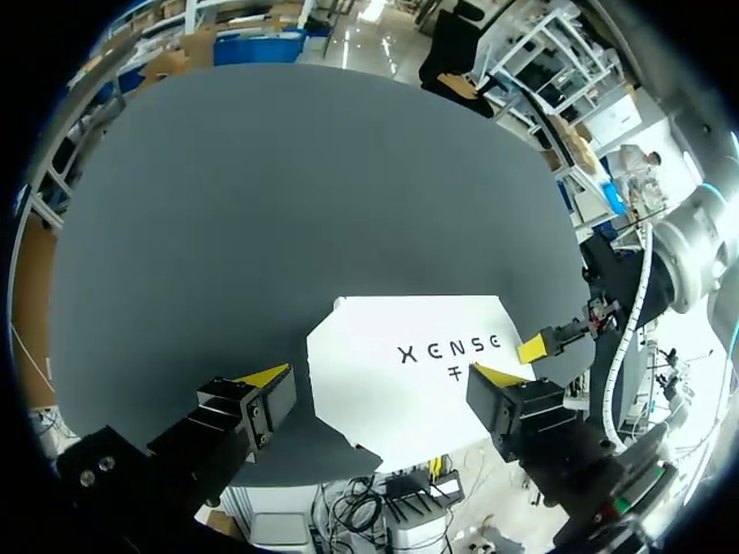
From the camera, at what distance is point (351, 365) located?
18.3cm

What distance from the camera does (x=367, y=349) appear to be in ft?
0.641

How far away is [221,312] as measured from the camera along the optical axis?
20.7 cm

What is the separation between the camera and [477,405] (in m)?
0.098

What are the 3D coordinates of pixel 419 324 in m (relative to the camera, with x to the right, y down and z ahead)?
(0.037, 0.037, 0.226)

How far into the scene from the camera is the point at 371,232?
0.289 meters

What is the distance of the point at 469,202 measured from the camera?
370mm

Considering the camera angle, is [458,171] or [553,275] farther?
[553,275]

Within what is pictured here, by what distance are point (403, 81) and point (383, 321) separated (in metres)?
2.341

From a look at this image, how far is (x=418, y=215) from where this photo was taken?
32.2cm

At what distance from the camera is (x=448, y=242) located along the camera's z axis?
32.9cm

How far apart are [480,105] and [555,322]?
149.9 centimetres

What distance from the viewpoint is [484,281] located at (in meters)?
0.338

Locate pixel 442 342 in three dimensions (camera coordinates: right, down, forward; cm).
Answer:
(5.9, 5.4, 22.1)

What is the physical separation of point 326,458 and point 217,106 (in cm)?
52.6

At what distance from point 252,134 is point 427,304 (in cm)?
33.0

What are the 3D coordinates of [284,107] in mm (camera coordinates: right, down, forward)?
(-153, -285, 292)

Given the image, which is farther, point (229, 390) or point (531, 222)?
point (531, 222)

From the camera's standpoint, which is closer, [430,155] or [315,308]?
[315,308]

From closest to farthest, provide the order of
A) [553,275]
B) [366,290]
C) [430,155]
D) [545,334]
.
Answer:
[545,334] → [366,290] → [430,155] → [553,275]

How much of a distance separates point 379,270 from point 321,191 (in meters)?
0.123

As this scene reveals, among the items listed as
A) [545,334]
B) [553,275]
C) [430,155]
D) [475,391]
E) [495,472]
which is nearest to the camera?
[475,391]

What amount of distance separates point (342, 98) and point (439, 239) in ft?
1.017
